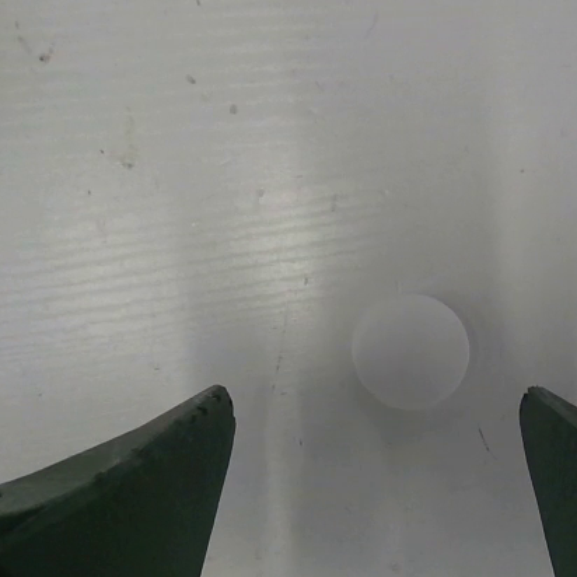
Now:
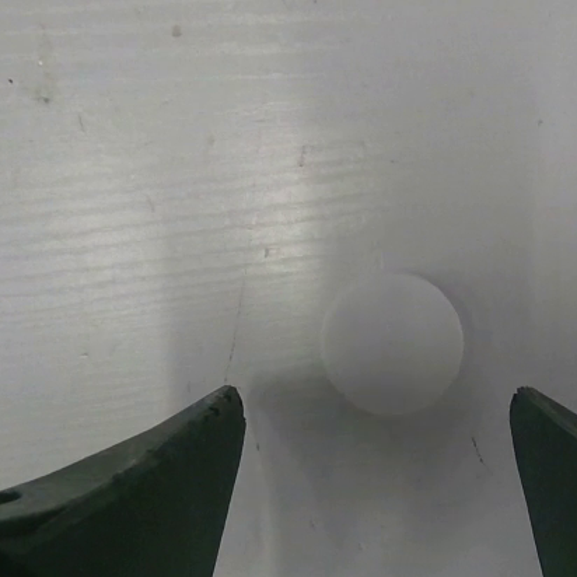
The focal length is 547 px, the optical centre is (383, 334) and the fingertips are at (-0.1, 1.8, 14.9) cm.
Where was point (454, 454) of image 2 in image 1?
[464, 443]
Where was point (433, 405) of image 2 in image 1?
[446, 402]
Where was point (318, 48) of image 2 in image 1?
[345, 119]
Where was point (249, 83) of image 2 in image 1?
[291, 147]
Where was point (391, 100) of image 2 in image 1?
[403, 157]
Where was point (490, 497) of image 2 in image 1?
[497, 481]
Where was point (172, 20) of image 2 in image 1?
[230, 101]
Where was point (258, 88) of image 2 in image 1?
[298, 151]
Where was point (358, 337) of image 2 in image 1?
[383, 347]
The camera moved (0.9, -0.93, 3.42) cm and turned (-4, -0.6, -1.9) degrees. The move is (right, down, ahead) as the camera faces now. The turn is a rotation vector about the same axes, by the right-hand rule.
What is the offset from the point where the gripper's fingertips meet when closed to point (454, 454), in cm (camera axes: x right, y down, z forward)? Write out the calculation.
In image 1: (464, 443)
Lens distortion: small
With the camera's turn undone = (464, 443) rotated by (4, 0.6, 1.9) degrees = (466, 407)
Disparity in y = 407 − 454 = -47 px
Pixels from centre = 407 − 334 = 73 px
Depth = (focal length × move down − pixels from centre × move ahead) / disparity = (547 × (-0.93) − 73 × 3.42) / (-47) = (-508.71 − 249.66) / (-47) = -758.37 / (-47) = 16.1 cm
Right of the camera = (x − centre x) × depth / focal length = (454 − 383) × 16.1 / 547 = 2.1 cm
Down from the camera = (y − centre y) × depth / focal length = (454 − 334) × 16.1 / 547 = 3.5 cm
From the fingertips = (right, down, depth) − fingertips = (2.1, 3.5, 16.1) − (-0.1, 1.8, 14.9) = (2.2, 1.7, 1.2) cm
Between the fingers? no
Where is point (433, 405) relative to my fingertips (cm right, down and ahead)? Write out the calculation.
In image 1: (446, 402)
Lens distortion: small
With the camera's turn undone = (446, 402) rotated by (4, 0.6, 1.9) degrees = (450, 366)
Disparity in y = 366 − 405 = -39 px
Pixels from centre = 366 − 334 = 32 px
Depth = (focal length × move down − pixels from centre × move ahead) / disparity = (547 × (-0.93) − 32 × 3.42) / (-39) = (-508.71 − 109.44) / (-39) = -618.15 / (-39) = 15.8 cm
Right of the camera = (x − centre x) × depth / focal length = (433 − 383) × 15.8 / 547 = 1.4 cm
Down from the camera = (y − centre y) × depth / focal length = (405 − 334) × 15.8 / 547 = 2.1 cm
From the fingertips = (right, down, depth) − fingertips = (1.4, 2.1, 15.8) − (-0.1, 1.8, 14.9) = (1.5, 0.3, 0.9) cm
Between the fingers? yes
